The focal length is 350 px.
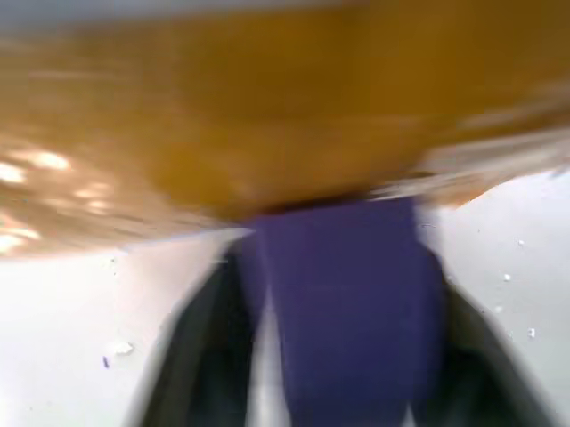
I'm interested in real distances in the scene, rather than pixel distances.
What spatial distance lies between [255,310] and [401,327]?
0.031 meters

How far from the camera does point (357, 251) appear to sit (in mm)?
63

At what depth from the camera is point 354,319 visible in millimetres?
62

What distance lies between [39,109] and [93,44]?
0.015 meters

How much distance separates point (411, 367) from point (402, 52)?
0.054m

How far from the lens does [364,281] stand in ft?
0.204

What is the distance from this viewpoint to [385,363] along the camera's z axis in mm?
62

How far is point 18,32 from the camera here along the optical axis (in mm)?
68

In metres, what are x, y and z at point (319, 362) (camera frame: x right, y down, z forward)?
(0.006, 0.026, 0.062)

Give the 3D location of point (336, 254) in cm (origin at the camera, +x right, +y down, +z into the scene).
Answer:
(0.9, 0.7, 6.3)

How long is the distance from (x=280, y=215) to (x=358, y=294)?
20 millimetres

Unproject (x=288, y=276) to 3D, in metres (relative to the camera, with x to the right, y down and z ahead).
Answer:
(0.001, 0.011, 0.063)

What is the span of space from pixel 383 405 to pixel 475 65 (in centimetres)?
6.0

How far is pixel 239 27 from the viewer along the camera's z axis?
5.7 cm

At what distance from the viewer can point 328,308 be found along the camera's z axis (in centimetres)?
6.2

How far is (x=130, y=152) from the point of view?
65mm

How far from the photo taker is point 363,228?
6.3cm

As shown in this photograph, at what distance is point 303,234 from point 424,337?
2.8 cm
